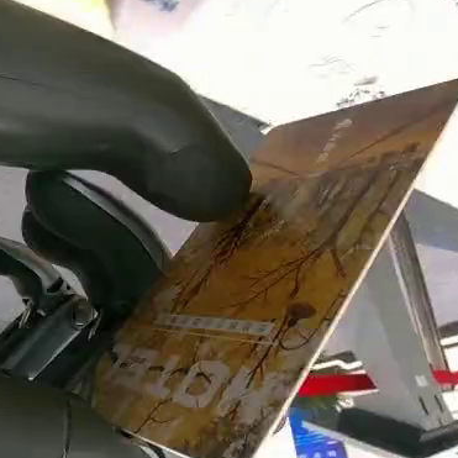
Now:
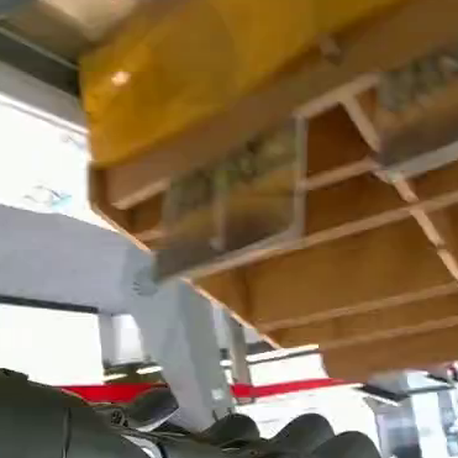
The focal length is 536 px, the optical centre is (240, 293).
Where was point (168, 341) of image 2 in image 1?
[362, 325]
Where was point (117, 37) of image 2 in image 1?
out of view
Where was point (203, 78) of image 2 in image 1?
out of view
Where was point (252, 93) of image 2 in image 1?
out of view
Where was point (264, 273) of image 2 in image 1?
out of view
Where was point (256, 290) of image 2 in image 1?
out of view
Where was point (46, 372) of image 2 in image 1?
hidden
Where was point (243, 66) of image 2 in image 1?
out of view
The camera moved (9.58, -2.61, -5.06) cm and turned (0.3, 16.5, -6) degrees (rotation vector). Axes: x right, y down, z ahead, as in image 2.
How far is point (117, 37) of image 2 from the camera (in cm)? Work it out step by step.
Match in image 1: out of view, so can't triangulate
Depth by eye ≈ 20.0 cm
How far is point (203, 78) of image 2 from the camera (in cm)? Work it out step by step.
Match in image 1: out of view, so can't triangulate
Depth by eye ≈ 17.5 cm
